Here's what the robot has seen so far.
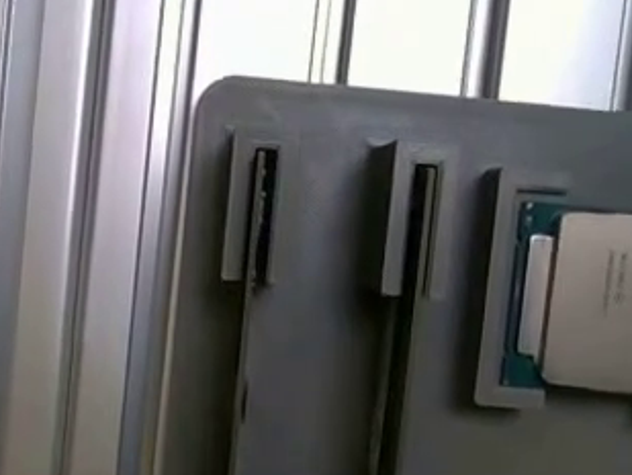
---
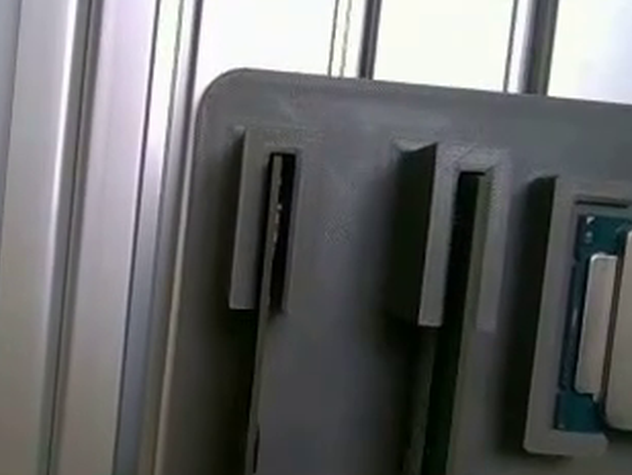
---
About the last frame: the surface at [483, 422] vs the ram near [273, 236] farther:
surface at [483, 422]
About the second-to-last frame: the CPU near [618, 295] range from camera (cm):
20.3
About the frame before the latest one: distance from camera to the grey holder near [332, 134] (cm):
20.7
